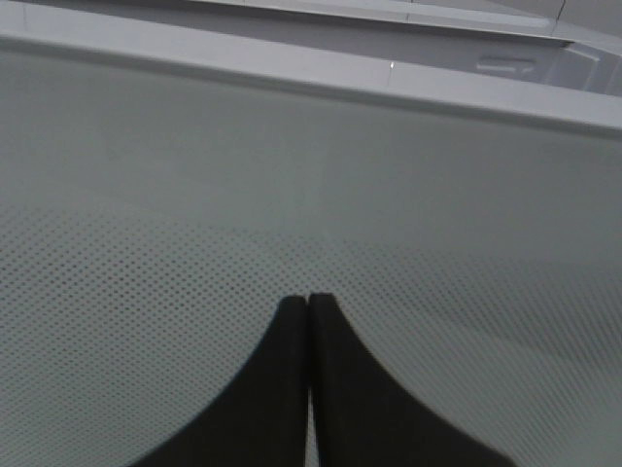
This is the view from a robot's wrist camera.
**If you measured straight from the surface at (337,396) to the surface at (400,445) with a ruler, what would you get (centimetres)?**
It comes to 1.6 centimetres.

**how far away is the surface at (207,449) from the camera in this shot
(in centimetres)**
The depth is 6.2 centimetres.

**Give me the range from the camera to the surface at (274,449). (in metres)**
The surface at (274,449) sits about 0.061 metres away.

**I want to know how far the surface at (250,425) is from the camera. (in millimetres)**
68 millimetres, roughly.

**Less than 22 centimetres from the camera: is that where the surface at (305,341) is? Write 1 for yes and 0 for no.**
1

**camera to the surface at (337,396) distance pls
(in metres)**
0.075 metres from the camera.

